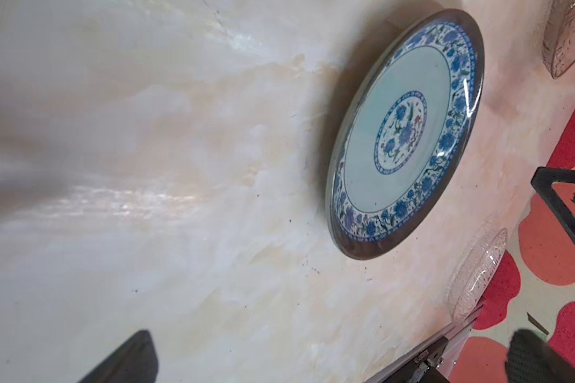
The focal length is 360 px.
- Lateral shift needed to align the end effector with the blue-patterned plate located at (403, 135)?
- Approximately 48 millimeters to the right.
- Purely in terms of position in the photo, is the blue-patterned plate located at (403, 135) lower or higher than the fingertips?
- In the photo, the blue-patterned plate located at (403, 135) appears higher than the fingertips.
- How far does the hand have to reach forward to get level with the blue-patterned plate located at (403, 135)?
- 150 millimeters along the approach axis.
